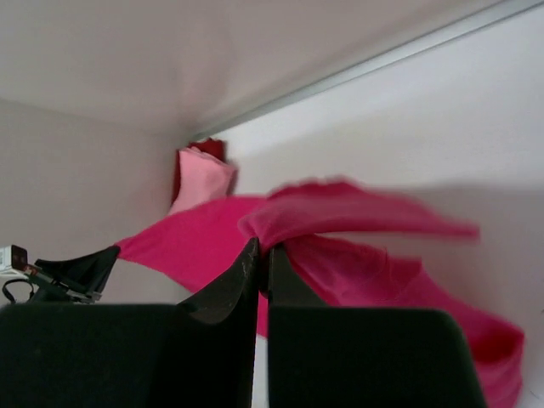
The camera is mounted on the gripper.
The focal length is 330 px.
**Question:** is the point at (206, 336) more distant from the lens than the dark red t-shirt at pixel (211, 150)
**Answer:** no

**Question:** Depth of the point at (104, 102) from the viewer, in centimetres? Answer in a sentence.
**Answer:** The z-distance from the camera to the point at (104, 102) is 69.5cm.

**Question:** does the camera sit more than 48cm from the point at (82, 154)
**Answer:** yes

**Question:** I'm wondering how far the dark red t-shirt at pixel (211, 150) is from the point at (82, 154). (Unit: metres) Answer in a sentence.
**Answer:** From the point at (82, 154) to the dark red t-shirt at pixel (211, 150) it is 0.301m.

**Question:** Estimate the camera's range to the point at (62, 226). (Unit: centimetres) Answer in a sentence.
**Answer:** The range from the camera to the point at (62, 226) is 74.4cm.

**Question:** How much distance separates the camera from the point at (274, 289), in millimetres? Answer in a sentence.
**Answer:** Looking through the camera, the point at (274, 289) is about 88mm away.

